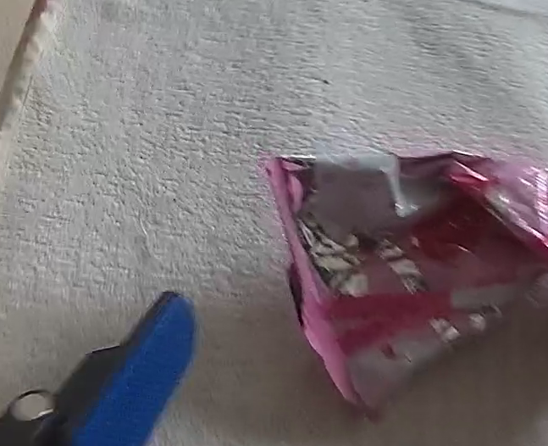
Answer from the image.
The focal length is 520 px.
From where this photo was taken, how far away is the crumpled pink wrapper @ column 440, row 255 in centimetres? Format: JSON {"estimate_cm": 14.5}
Please determine how far apart the crumpled pink wrapper @ column 440, row 255 and the white towel @ column 227, row 60 are. (Unit: centimetres) Format: JSON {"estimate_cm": 9.4}
Range to the white towel @ column 227, row 60 in centimetres? Format: JSON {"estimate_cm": 17.0}
Which has the lower depth value, the spot at column 481, row 0 or the spot at column 52, row 159? Format: JSON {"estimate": "spot at column 52, row 159"}
So how far away from us is the spot at column 282, row 353 in this picture in centimetres? Format: JSON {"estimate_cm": 14.7}
